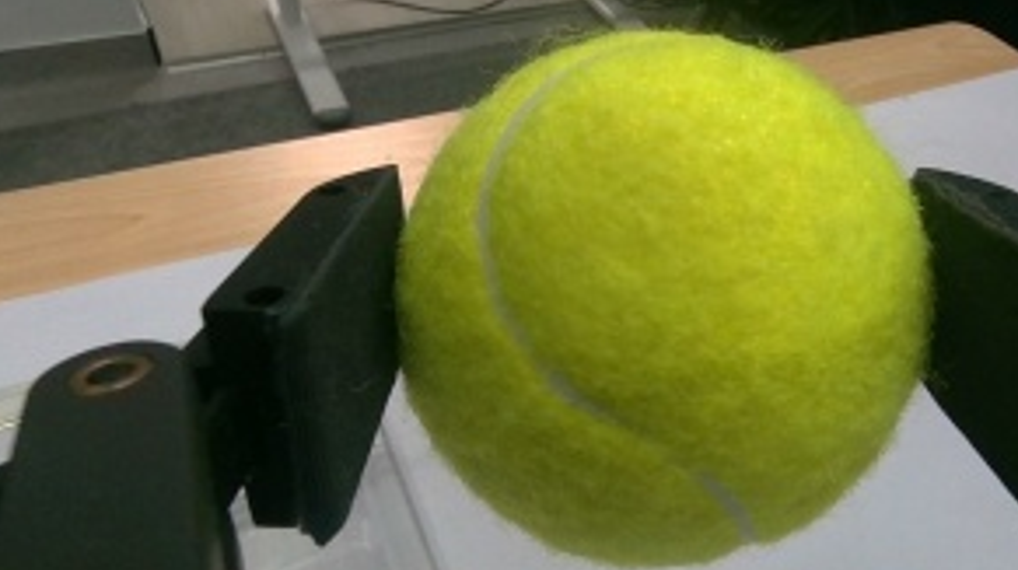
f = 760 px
need width of the ball at pixel x=659, y=288
(in centimetres) A rough figure will do. Number only. -> 7
Need depth of the ball at pixel x=659, y=288 from the camera. (in centimetres) A rough figure will do. Number only. -> 8
